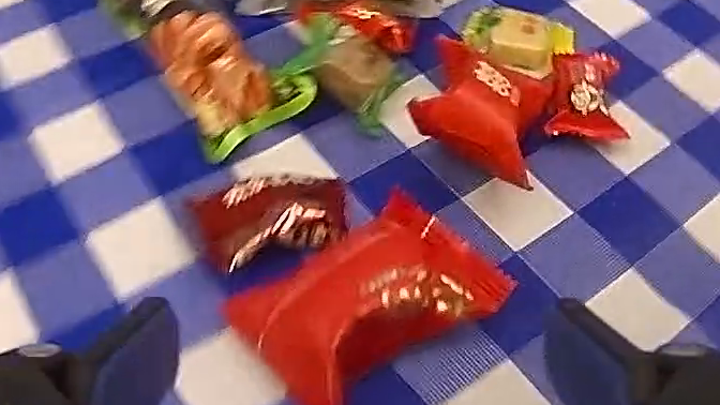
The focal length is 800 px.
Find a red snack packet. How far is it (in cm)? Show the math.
Pixel: (402, 279)
Opposite edges: (275, 371), (455, 235)
Size in pixels = sqrt((455 - 275)^2 + (371 - 235)^2) = 226 px
Physical size ≈ 6.5 cm
Distance from the camera = focal length * physical size / size in pixels = 800 * 6.5 / 226 = 23.0 cm
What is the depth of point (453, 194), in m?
0.272
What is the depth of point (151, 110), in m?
0.291
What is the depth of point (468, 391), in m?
0.219
